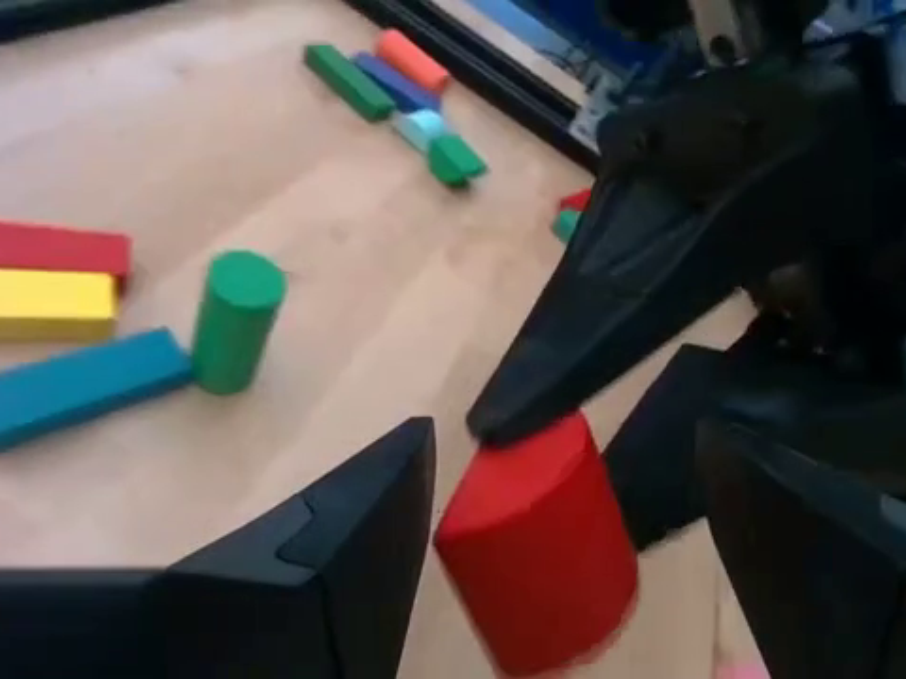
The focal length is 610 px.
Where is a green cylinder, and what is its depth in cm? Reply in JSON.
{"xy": [246, 281], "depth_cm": 23.7}
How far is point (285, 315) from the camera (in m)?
0.31
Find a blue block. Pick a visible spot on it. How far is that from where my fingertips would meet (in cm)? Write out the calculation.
Where the fingertips would meet: pixel (561, 452), depth ≈ 11.0 cm
Blue block: pixel (40, 397), depth ≈ 22.0 cm
Ahead = object depth − fingertip depth = 22.0 − 11.0 = 11.0 cm
Right of the fingertips ≈ -17.9 cm
Down from the fingertips ≈ 0.0 cm
Distance = √(ahead² + right² + down²) = √(11.0² + (-17.9)² + 0.0²) = 21.0 cm
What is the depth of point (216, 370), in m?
0.26
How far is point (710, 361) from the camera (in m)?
0.16
